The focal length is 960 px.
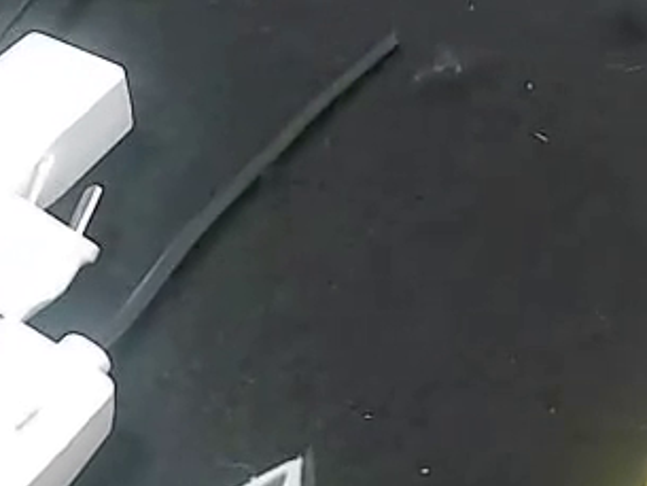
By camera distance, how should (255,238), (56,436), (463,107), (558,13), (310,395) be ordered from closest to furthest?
(56,436) < (310,395) < (255,238) < (463,107) < (558,13)

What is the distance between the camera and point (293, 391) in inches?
8.21

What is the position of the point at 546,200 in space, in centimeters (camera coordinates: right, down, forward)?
(5.7, -1.1, 24.5)

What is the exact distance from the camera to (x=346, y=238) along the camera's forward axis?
0.236 m

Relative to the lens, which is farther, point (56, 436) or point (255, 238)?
point (255, 238)

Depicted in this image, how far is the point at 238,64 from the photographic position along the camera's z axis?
0.274 metres

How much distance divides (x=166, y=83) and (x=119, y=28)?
0.087 ft

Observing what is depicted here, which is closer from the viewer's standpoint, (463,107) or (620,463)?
(620,463)

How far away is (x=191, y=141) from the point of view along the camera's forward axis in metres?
0.256

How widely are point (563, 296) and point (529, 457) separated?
44 mm

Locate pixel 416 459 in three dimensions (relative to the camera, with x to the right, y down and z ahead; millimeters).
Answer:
(19, 45, 199)

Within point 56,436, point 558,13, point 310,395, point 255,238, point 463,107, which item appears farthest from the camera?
point 558,13

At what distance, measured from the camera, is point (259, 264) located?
0.230 m

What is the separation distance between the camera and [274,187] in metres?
0.246

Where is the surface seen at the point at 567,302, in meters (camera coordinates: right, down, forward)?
(0.058, 0.014, 0.224)

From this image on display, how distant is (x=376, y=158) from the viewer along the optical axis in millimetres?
253

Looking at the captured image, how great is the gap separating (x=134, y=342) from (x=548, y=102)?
131mm

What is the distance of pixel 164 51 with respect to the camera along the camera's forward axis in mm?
277

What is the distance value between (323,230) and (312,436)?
0.185ft

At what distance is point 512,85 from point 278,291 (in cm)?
9.6

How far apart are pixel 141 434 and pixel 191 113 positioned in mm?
95

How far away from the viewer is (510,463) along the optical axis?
0.198 meters

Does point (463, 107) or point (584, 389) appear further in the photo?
point (463, 107)
